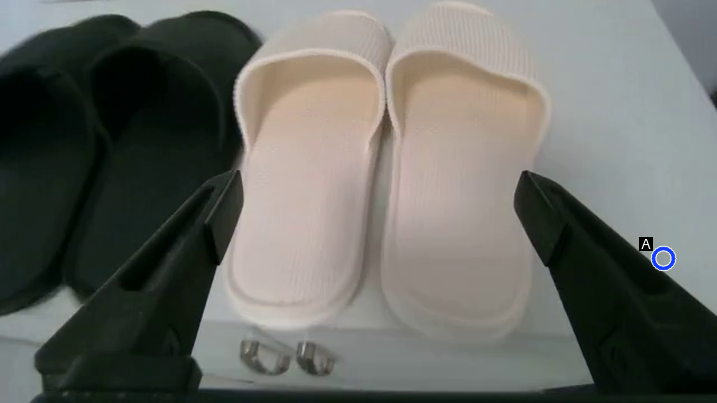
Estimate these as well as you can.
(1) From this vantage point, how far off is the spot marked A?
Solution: 0.222m
